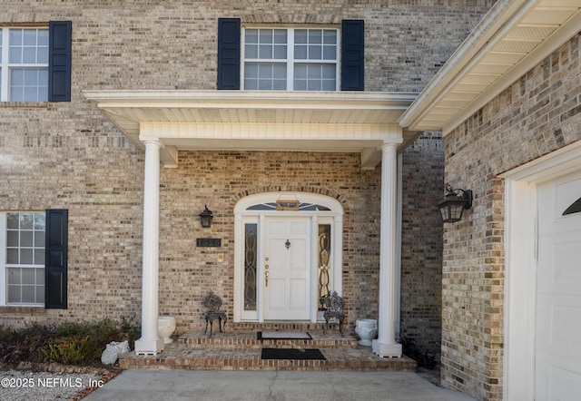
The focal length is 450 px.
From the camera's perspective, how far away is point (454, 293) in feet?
17.1

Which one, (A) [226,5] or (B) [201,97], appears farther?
(A) [226,5]

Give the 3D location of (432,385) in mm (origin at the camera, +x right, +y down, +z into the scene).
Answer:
(1755, 2282, 5535)

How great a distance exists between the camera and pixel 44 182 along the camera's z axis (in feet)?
26.3

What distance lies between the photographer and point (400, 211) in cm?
805

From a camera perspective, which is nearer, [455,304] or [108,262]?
[455,304]

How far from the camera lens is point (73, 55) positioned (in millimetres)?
8148

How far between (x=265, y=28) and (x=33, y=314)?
21.8 feet

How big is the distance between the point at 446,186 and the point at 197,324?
4898 mm

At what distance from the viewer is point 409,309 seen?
26.3 feet

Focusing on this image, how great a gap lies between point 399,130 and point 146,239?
4.00 meters

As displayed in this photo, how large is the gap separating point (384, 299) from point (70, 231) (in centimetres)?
557

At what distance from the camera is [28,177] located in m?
8.03

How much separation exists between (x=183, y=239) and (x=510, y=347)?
18.1ft

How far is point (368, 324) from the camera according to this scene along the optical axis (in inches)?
288

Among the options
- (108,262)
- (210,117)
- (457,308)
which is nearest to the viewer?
(457,308)

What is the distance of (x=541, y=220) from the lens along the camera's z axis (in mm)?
4098

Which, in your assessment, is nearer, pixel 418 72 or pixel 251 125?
pixel 251 125

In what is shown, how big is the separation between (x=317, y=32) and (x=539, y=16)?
5714 millimetres

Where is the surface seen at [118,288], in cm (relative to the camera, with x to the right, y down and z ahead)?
(-306, 156, 797)

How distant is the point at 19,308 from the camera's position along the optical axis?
791 cm

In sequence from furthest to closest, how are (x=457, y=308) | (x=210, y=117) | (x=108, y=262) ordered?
(x=108, y=262) > (x=210, y=117) > (x=457, y=308)

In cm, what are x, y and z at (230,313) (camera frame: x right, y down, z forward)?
(-106, 199, 788)
